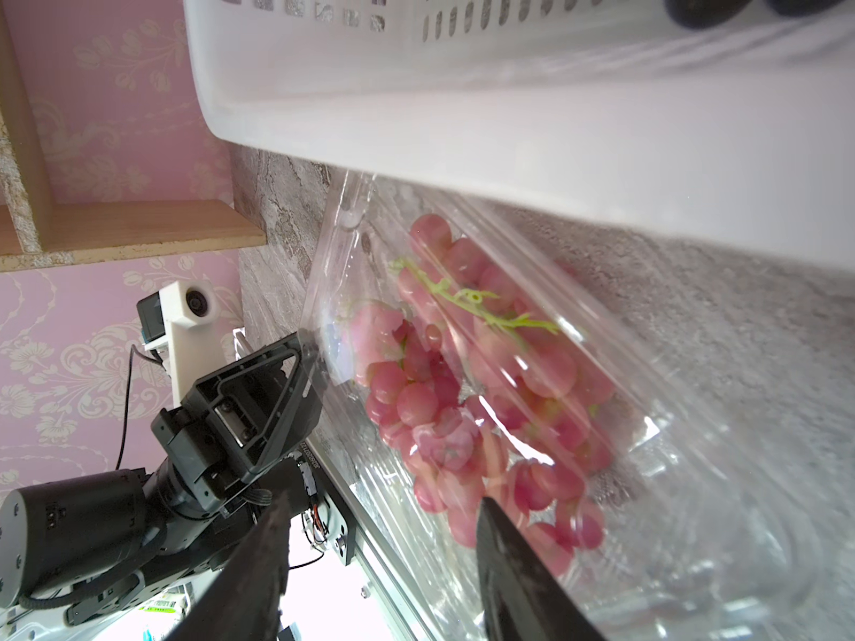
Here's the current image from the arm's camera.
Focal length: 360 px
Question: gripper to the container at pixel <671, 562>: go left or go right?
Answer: right

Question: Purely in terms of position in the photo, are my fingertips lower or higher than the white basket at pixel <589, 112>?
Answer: lower

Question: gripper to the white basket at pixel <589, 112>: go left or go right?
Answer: right

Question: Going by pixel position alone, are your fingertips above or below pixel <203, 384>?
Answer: below

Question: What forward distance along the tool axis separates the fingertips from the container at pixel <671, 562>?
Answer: 2.3cm

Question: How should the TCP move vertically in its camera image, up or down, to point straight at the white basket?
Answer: up

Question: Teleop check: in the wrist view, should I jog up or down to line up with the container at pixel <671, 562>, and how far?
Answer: down: 5.4cm

